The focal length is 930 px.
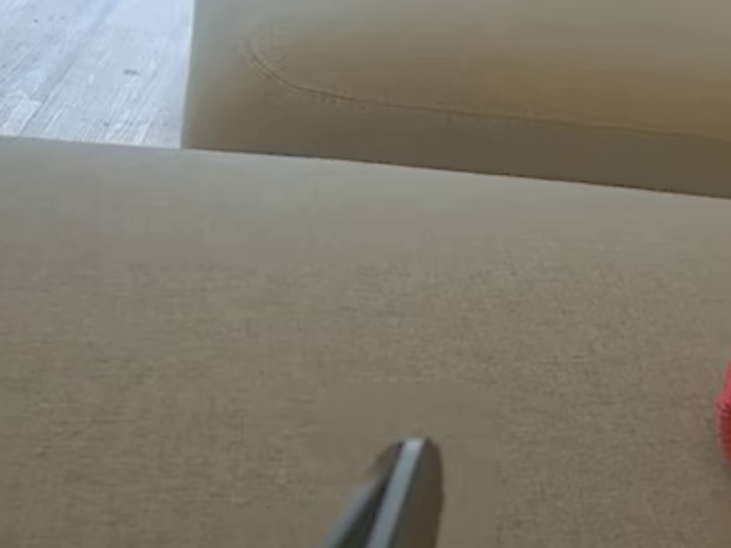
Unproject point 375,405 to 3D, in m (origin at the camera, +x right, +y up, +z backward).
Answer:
(0.003, -0.038, -0.270)

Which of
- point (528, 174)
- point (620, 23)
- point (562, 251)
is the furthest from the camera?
point (620, 23)

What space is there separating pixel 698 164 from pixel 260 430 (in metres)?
0.477

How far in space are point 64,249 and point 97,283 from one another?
25mm

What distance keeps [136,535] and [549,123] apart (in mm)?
457

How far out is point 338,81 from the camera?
616mm

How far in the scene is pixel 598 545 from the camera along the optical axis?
0.229m

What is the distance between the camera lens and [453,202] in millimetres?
388

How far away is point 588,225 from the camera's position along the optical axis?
0.378m

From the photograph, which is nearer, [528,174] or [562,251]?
[562,251]

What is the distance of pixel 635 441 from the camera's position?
0.262 m

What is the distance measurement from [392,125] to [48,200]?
0.289 metres

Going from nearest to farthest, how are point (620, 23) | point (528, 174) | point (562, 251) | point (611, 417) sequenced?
point (611, 417), point (562, 251), point (528, 174), point (620, 23)

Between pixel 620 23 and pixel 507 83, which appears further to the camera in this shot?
pixel 620 23

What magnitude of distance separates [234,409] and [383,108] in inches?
14.81

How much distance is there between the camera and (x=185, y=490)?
24.0 cm

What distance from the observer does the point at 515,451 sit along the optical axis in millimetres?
256

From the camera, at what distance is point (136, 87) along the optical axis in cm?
133.4

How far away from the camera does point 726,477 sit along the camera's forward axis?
0.251 meters

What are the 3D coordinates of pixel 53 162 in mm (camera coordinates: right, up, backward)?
(-113, 41, -388)

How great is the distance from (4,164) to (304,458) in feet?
0.642

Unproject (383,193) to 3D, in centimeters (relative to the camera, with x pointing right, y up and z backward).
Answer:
(0.8, 3.3, -38.9)

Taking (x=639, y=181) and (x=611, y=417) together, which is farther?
(x=639, y=181)
